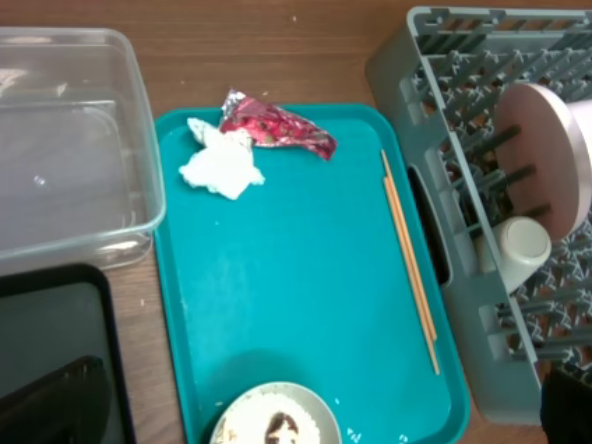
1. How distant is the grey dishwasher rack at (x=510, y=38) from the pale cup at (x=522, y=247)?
34.7 centimeters
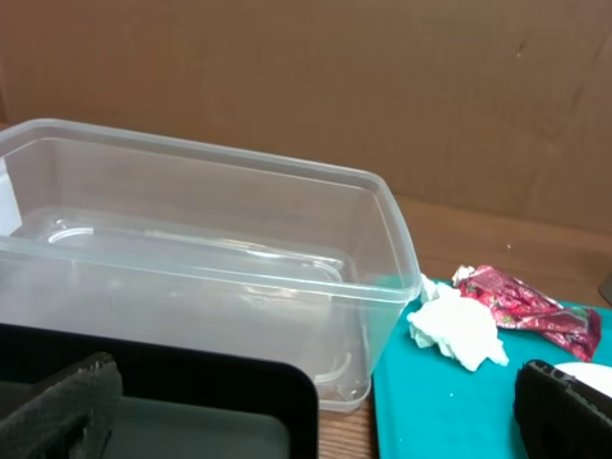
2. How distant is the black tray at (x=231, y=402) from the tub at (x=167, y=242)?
19.7 centimeters
